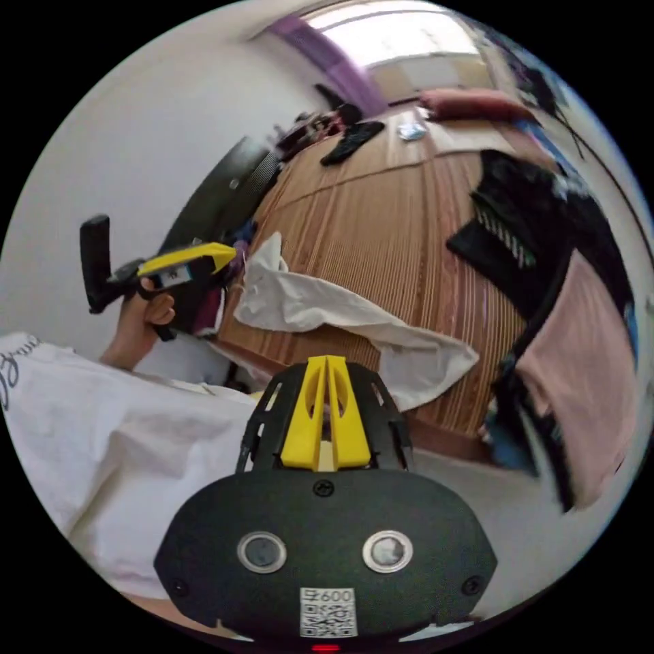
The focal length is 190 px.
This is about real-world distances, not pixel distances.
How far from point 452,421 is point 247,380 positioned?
6.206 ft

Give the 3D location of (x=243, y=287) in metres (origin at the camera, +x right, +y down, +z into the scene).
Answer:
(-0.522, -0.301, 1.134)

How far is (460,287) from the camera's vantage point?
427 millimetres

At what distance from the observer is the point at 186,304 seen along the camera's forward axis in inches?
53.26

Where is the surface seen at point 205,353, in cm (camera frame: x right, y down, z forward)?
(-119.1, 18.7, 167.5)

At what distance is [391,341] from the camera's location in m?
0.521

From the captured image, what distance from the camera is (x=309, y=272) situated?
32.09 inches

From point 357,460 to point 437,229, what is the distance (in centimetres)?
68.4

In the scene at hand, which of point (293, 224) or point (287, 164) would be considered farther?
point (287, 164)

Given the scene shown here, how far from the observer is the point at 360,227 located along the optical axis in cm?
71.2

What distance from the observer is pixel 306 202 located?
100.6 centimetres

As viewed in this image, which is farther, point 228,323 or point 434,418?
point 228,323

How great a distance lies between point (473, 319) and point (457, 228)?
0.981 ft

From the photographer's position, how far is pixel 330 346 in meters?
0.650

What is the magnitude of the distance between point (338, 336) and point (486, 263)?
49.9cm

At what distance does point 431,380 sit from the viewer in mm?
423

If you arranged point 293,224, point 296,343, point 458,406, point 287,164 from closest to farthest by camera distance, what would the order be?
point 458,406, point 296,343, point 293,224, point 287,164

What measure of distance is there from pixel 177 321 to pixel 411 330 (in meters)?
1.681

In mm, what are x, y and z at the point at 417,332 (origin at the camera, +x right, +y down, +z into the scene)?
(245, -6, 475)

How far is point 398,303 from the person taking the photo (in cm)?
54.9

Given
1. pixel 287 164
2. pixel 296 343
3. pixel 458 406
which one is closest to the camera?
pixel 458 406

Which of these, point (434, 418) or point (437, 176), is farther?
point (437, 176)

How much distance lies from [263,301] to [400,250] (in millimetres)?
680
